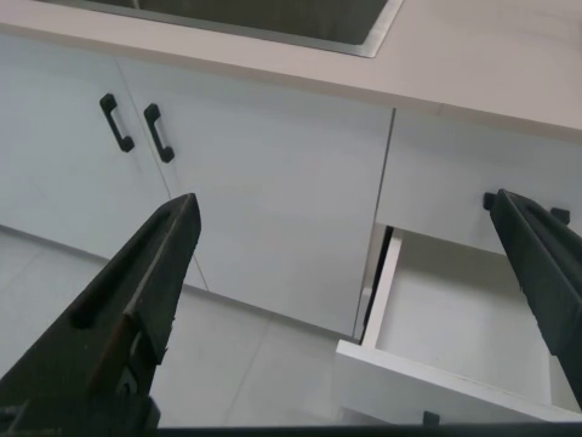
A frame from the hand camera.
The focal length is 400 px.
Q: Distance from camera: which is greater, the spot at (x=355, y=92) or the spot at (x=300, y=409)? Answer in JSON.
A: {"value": "spot at (x=300, y=409)"}
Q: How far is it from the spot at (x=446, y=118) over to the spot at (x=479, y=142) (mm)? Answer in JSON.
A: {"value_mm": 48}
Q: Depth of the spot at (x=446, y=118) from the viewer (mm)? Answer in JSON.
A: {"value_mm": 419}
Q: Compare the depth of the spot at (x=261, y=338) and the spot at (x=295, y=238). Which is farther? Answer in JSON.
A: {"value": "spot at (x=261, y=338)"}
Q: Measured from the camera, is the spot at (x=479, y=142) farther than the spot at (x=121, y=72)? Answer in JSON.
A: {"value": false}
